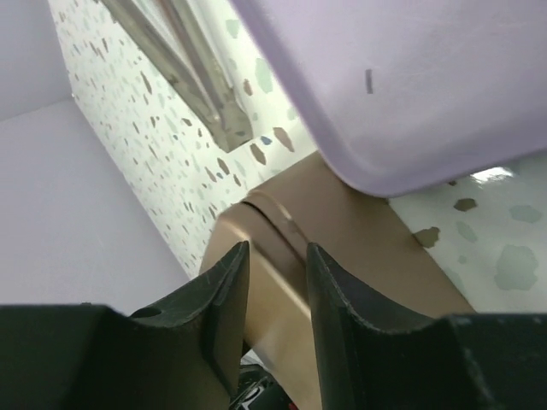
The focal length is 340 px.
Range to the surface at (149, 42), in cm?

That's 26 centimetres.

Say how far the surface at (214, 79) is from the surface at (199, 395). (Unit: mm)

They're about 204 millimetres apart.

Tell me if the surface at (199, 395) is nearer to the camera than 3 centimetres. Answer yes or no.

no

